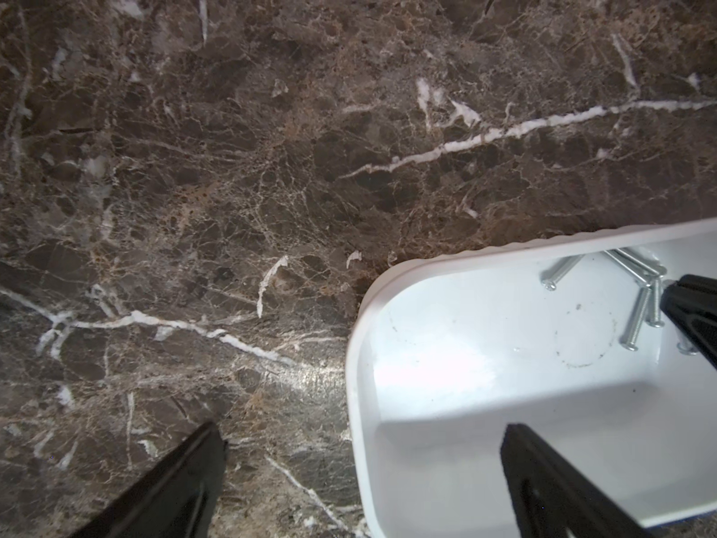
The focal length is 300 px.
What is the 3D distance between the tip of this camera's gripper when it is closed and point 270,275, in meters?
0.12

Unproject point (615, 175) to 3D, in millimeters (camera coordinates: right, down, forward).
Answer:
(172, -59, 198)

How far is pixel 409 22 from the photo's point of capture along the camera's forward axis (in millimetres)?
171

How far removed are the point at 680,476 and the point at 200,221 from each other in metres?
0.34

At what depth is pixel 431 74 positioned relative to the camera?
0.582ft

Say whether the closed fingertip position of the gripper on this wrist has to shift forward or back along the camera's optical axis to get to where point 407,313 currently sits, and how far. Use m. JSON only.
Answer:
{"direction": "forward", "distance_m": 0.106}

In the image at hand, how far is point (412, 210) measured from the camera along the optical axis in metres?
0.19

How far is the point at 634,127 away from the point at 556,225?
76 millimetres

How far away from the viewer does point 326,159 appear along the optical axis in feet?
0.60

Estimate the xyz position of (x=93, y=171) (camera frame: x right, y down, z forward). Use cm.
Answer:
(-14.9, -5.1, 17.3)

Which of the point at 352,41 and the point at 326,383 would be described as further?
the point at 326,383

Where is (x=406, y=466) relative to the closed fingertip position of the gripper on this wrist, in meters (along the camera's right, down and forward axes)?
(0.032, 0.082, 0.120)

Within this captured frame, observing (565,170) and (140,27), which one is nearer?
(140,27)

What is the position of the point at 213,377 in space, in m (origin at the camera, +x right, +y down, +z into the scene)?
(-0.096, 0.067, 0.201)

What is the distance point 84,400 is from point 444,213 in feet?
0.84

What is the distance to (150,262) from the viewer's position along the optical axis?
184mm

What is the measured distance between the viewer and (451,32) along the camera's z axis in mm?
174

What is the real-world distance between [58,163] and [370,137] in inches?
6.91

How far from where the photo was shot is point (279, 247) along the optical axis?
0.19 meters

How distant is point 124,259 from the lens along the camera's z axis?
0.600 ft

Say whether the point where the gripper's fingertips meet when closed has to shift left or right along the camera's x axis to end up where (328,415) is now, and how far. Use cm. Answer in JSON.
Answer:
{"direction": "left", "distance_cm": 2.3}

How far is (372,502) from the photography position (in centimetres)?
15.1

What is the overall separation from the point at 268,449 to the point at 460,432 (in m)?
0.14

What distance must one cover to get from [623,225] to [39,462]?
1.380ft

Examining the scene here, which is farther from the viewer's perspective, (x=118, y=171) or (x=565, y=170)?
(x=565, y=170)
